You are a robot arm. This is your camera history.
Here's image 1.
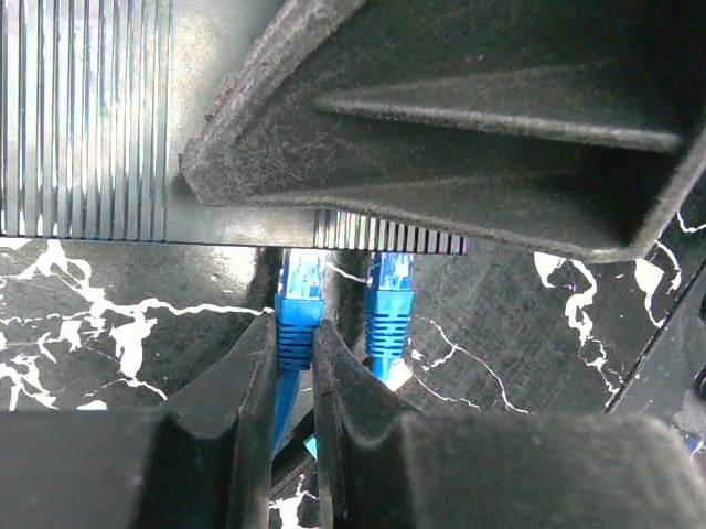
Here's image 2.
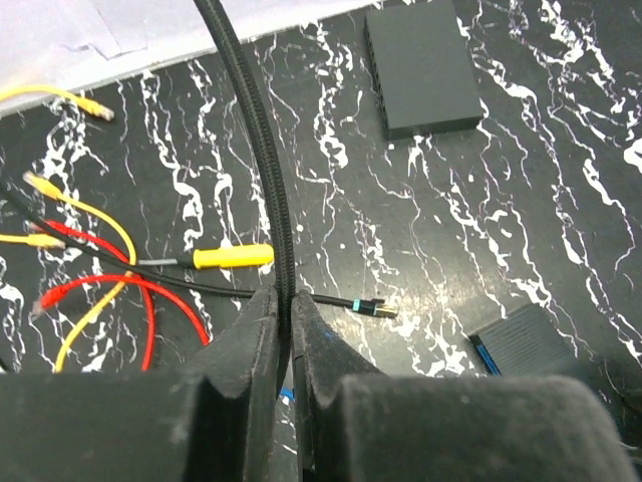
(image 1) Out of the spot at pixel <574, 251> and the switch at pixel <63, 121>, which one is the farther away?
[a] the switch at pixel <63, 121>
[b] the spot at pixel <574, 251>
[a]
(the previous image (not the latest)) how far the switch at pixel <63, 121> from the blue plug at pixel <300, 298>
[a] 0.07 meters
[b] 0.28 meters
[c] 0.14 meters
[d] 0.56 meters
[a]
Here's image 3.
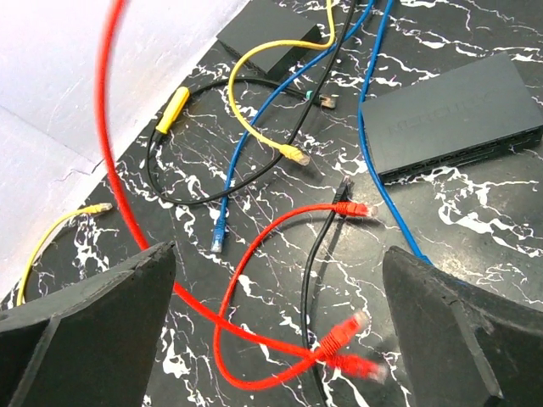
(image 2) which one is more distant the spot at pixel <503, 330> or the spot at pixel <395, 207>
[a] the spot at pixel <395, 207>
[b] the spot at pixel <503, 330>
[a]
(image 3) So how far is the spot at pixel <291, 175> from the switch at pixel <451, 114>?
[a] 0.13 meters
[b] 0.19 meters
[b]
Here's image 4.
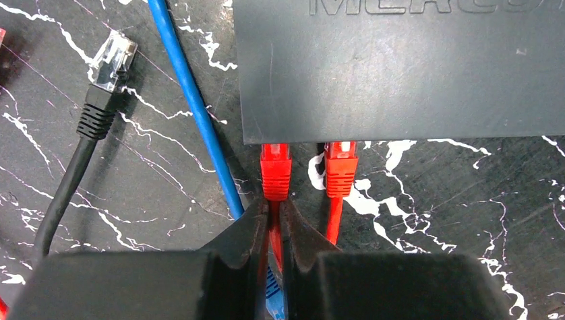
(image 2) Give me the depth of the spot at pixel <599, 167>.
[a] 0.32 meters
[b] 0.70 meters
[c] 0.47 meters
[c]
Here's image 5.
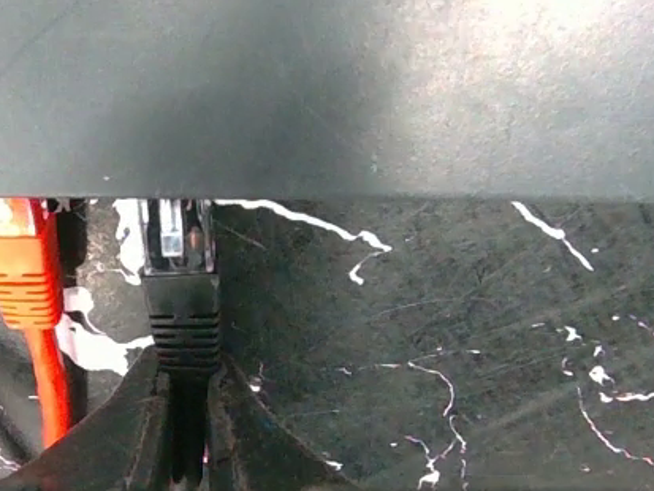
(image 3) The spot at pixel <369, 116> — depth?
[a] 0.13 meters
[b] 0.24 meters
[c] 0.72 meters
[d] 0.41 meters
[d]
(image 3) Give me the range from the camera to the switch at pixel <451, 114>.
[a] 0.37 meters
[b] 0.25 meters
[a]
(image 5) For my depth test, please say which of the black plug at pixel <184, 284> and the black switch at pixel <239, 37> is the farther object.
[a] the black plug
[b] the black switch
[a]
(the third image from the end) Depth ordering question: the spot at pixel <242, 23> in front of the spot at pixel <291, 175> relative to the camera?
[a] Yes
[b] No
[b]
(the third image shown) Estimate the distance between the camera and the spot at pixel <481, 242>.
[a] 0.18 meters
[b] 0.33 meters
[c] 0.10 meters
[b]
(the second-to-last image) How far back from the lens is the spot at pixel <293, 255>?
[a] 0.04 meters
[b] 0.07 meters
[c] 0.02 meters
[b]
